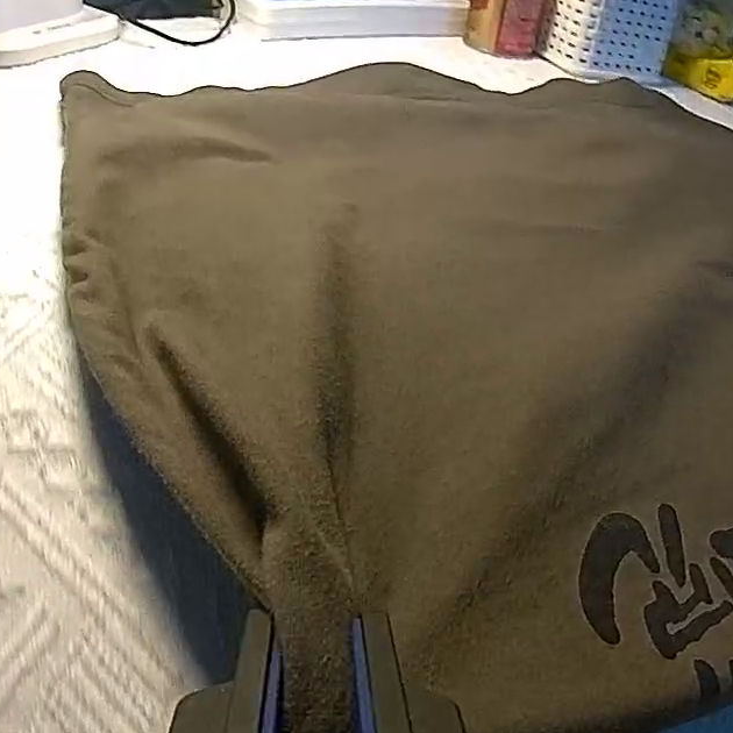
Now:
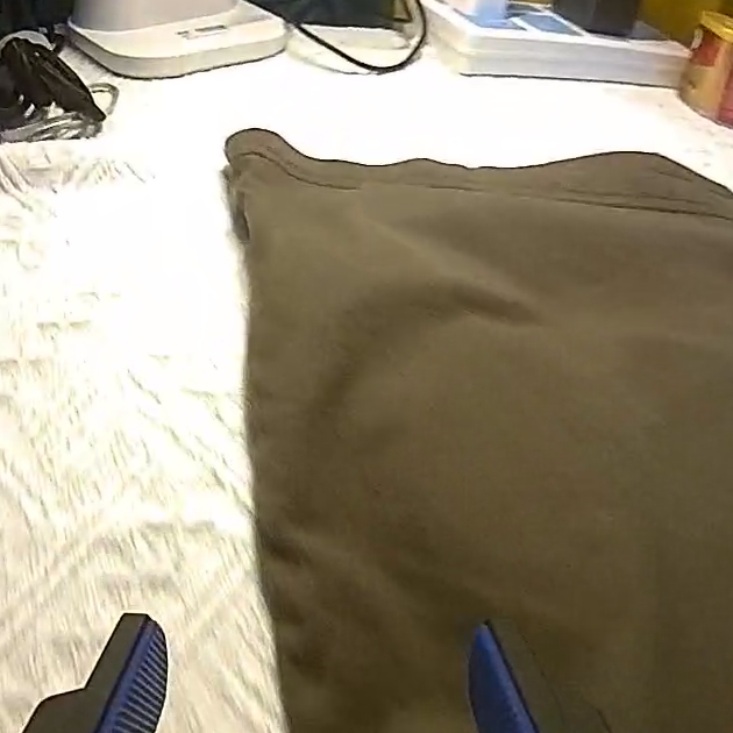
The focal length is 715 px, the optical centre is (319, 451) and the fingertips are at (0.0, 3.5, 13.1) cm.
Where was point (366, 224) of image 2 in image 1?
[165, 131]
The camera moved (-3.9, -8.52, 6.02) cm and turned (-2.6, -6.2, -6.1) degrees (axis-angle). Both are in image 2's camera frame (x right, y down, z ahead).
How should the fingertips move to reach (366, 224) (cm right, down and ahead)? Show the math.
Match in image 1: (165, 131)
Lens distortion: too large to triangulate
Estimated depth ≈ 21.3 cm
Right of the camera ≈ 1.5 cm
Down from the camera ≈ -7.0 cm
Offset = (right, down, depth) - fingertips = (1.5, -7.0, 21.3) - (0.0, 3.5, 13.1) = (1.5, -10.5, 8.2) cm
Between the fingers? no
